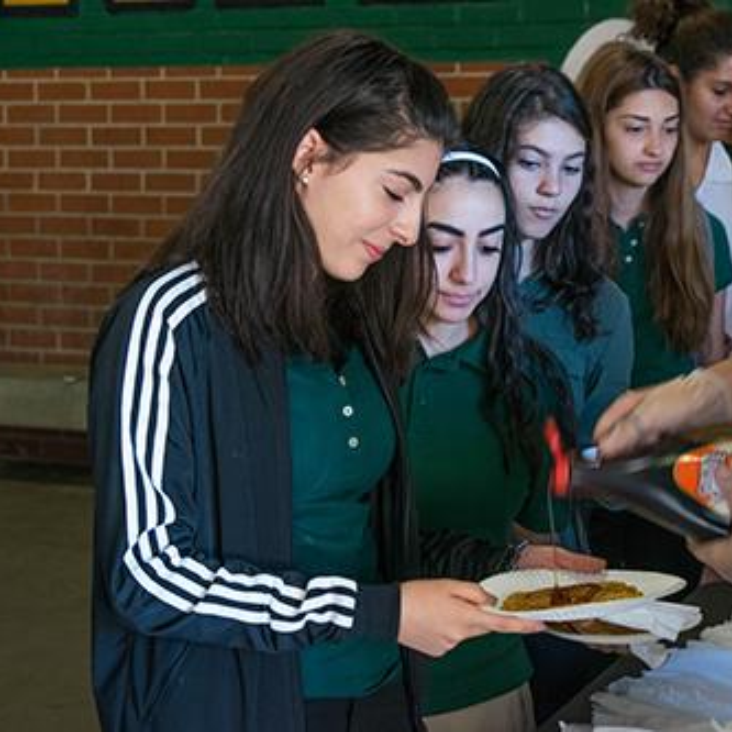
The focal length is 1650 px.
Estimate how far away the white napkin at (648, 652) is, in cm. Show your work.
Endpoints: (629, 652), (669, 652)
Physical span ≈ 5.8 cm
Span in the image = 669 − 629 = 40 px
Depth = focal length × physical span / span in the image = 1650 × 5.8 / 40 = 239.2 cm
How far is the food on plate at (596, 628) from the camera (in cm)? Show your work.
Endpoints: (553, 629), (633, 630)
Physical span ≈ 11.0 cm
Span in the image = √((633 − 553)² + (630 − 629)²) = 80 px
Depth = focal length × physical span / span in the image = 1650 × 11.0 / 80 = 226.9 cm
